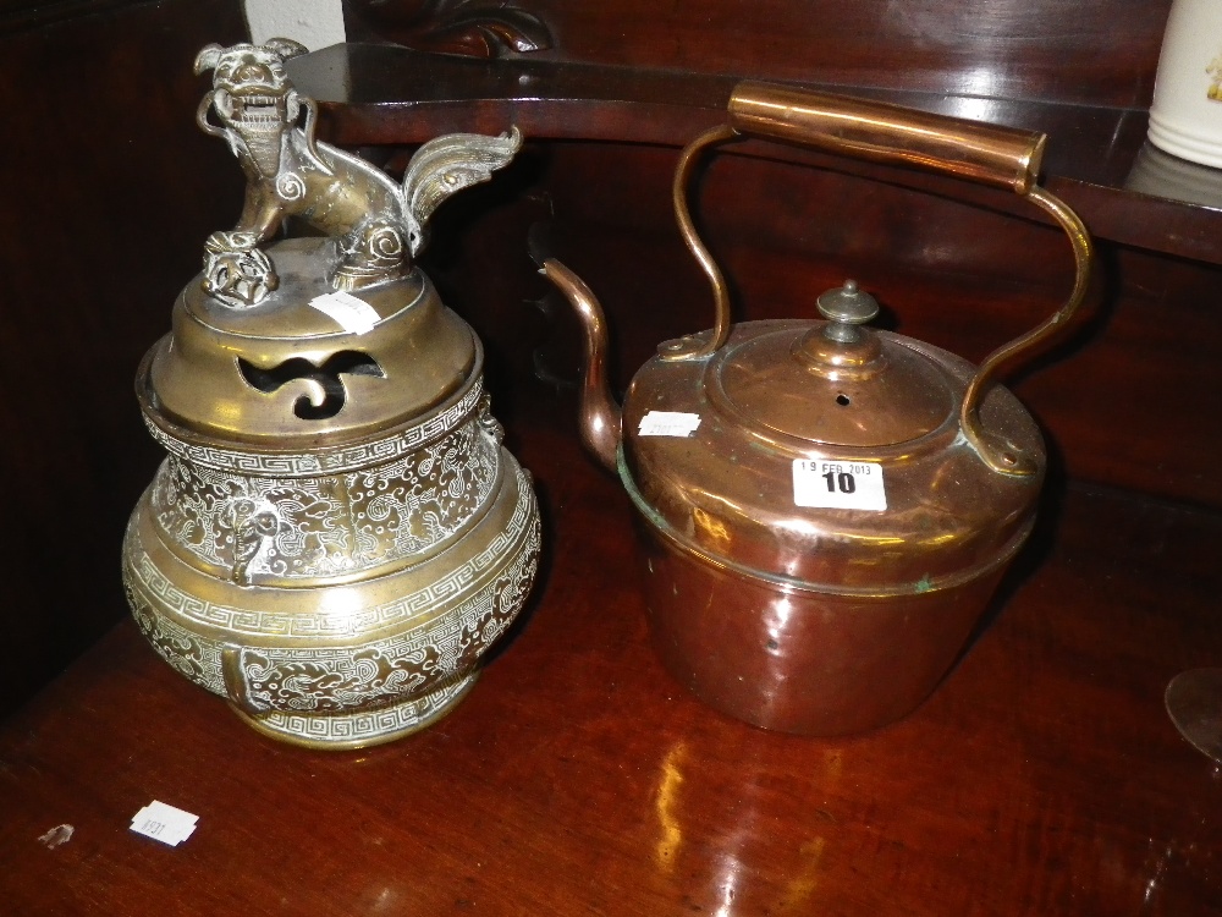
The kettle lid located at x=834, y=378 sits 61.2 centimeters from the camera.
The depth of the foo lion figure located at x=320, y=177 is 59.2 centimeters.
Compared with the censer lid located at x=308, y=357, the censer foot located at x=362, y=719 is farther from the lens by 10.3 centimeters.
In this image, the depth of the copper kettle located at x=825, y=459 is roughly 58.5 centimeters.
